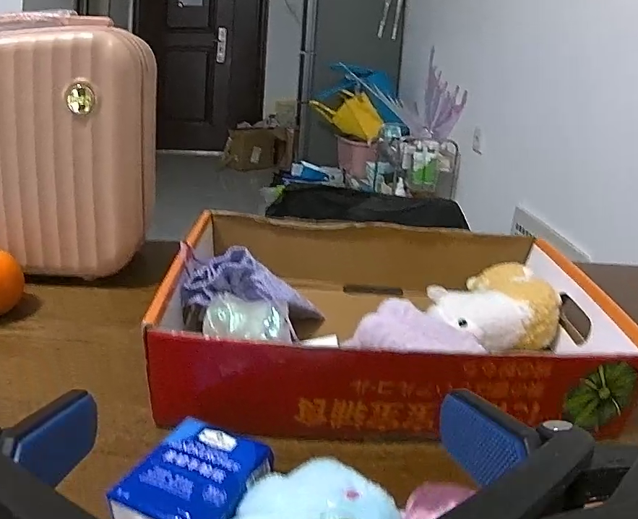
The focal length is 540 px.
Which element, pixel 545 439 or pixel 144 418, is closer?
pixel 545 439

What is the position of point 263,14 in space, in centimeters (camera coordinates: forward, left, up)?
(432.4, 44.9, 212.1)

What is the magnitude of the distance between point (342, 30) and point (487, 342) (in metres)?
2.75

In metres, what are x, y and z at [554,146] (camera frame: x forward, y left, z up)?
(1.352, -0.644, 0.304)

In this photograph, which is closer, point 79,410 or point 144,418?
point 79,410

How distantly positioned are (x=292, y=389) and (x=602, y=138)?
1.14 m

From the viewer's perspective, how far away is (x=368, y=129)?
2.56m

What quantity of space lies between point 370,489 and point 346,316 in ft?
0.82

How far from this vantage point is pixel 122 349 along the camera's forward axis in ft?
1.26

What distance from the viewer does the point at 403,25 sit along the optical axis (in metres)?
2.82

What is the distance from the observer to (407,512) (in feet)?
0.61

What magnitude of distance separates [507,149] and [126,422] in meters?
1.58

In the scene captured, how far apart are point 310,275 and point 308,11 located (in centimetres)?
261.9

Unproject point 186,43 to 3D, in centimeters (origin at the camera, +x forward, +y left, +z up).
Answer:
(432.8, 111.8, 188.3)

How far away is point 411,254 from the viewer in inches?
20.08

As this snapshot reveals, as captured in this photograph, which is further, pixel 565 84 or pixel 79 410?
pixel 565 84

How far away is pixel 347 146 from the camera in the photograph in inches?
107.01

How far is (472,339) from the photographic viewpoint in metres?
0.34

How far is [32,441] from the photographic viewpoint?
3.88 inches

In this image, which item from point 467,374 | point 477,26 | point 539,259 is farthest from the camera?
point 477,26

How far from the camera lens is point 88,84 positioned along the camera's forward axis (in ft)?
1.32

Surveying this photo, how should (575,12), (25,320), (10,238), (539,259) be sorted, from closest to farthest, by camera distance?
(25,320) → (10,238) → (539,259) → (575,12)

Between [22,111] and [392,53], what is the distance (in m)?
2.78
